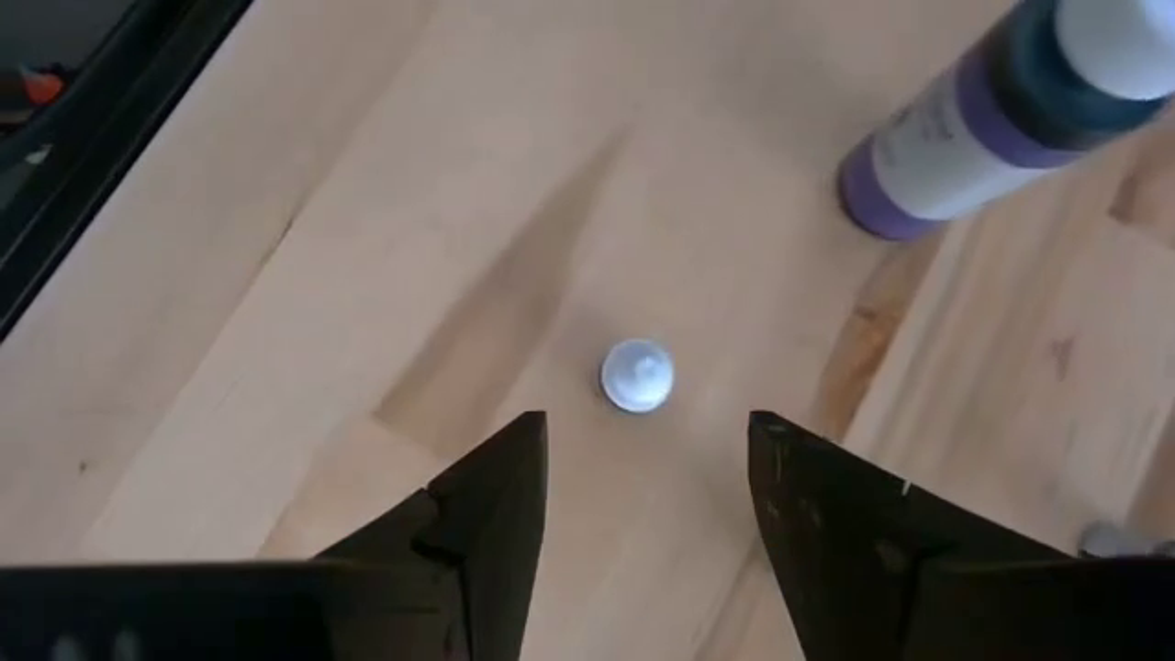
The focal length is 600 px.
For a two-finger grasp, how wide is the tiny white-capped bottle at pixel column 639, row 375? About 17 millimetres.
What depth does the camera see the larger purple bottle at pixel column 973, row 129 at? I'd say 130 millimetres.
